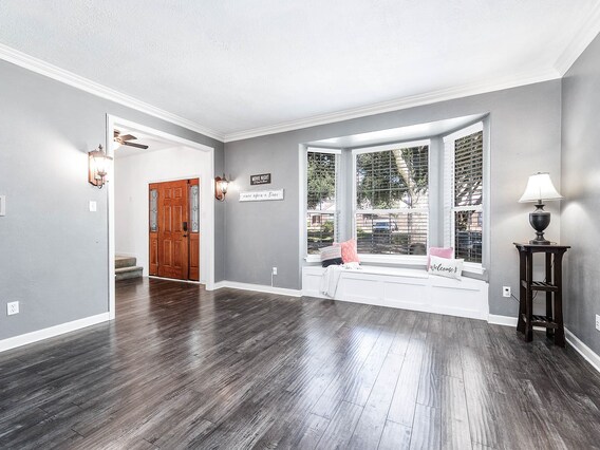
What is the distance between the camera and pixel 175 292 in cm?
496

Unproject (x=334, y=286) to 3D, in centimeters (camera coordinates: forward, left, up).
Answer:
(423, -55, -96)

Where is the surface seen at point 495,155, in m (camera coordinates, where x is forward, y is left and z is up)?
(3.14, -2.34, 0.83)

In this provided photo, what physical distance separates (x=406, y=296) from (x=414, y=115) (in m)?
2.48

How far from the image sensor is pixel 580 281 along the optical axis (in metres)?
2.41

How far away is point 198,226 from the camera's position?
228 inches

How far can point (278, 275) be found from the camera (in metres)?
4.75

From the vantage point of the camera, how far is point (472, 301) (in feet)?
10.9

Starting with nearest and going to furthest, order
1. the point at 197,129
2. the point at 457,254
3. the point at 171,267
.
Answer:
1. the point at 457,254
2. the point at 197,129
3. the point at 171,267

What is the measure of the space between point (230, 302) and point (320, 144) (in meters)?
2.95

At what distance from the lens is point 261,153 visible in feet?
16.2

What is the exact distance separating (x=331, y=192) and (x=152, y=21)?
3280 mm

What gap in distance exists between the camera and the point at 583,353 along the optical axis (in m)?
2.30

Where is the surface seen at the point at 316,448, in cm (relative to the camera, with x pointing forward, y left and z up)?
(143, -9, -117)

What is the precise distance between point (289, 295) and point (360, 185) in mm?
2249

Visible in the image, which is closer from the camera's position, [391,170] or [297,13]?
[297,13]

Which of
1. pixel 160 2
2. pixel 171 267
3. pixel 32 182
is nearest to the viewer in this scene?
pixel 160 2

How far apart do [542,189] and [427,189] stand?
1.68m

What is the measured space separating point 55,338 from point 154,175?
4.22 meters

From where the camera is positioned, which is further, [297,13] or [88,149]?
[88,149]

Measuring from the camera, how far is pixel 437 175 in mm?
4137

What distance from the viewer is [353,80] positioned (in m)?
3.17

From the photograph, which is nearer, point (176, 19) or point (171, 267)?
point (176, 19)
